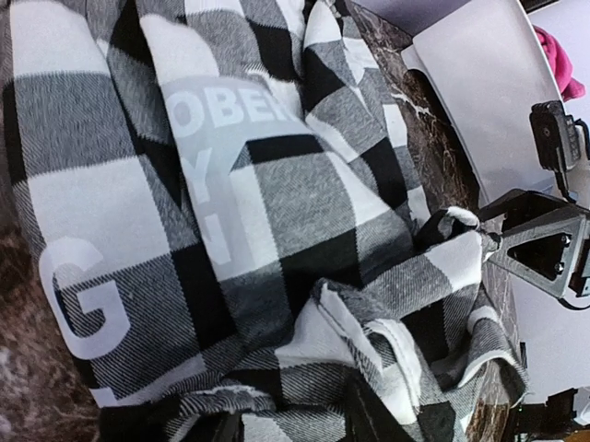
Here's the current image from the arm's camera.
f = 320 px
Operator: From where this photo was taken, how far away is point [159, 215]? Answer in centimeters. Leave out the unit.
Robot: 10.0
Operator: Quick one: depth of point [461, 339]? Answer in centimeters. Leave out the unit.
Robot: 12.5
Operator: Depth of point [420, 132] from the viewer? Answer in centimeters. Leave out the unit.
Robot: 32.0
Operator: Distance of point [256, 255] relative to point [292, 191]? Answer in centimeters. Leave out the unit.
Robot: 2.7
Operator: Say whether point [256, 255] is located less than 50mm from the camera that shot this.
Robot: no
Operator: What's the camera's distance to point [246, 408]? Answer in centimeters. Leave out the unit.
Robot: 7.9
